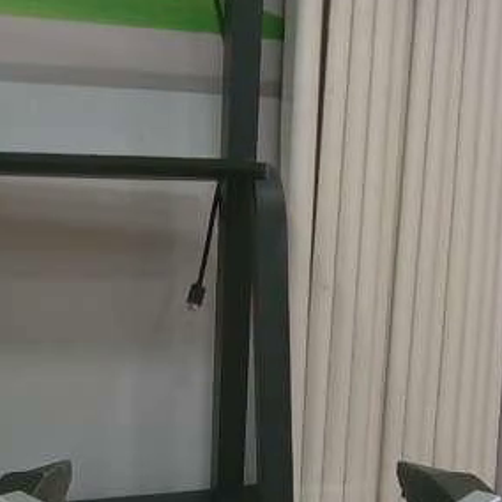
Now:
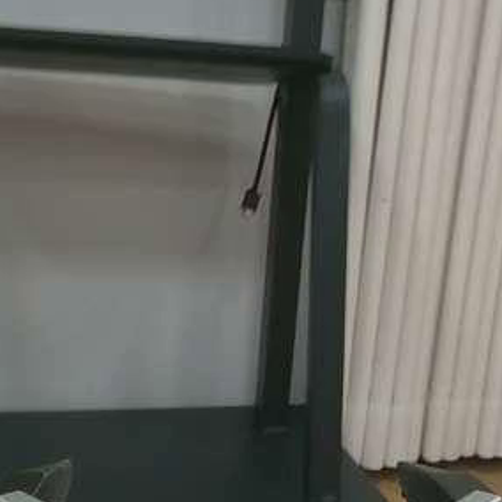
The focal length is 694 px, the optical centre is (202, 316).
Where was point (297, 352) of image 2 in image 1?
[249, 437]
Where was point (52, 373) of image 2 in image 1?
[6, 467]
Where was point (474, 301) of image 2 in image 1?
[417, 378]
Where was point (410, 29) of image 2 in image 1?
[340, 127]
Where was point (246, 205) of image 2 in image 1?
[191, 300]
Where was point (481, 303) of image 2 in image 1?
[424, 379]
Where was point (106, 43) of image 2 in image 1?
[48, 160]
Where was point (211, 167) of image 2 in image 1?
[158, 258]
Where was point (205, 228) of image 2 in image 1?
[155, 317]
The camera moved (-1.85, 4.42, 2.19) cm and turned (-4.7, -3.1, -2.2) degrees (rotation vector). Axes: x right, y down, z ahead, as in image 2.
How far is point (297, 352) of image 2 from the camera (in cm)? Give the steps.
Match in image 1: (249, 437)
Lens distortion: small
Corrected for the turn = (249, 437) rotated by (4.7, 3.1, 2.2) degrees = (283, 382)
Disparity in y = 382 - 352 = 30 px
Pixels from centre = 382 - 316 = 66 px
Depth = (focal length * move down - pixels from centre * move ahead) / disparity = (694 * 4.42 - 66 * 2.19) / 30 = (3067.48 - 144.54) / 30 = 2922.94 / 30 = 97.4 cm
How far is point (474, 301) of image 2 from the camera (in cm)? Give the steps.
Match in image 1: (417, 378)
Lens distortion: small
Corrected for the turn = (417, 378) rotated by (4.7, 3.1, 2.2) degrees = (456, 331)
Disparity in y = 331 - 301 = 30 px
Pixels from centre = 331 - 316 = 15 px
Depth = (focal length * move down - pixels from centre * move ahead) / disparity = (694 * 4.42 - 15 * 2.19) / 30 = (3067.48 - 32.85) / 30 = 3034.63 / 30 = 101.2 cm
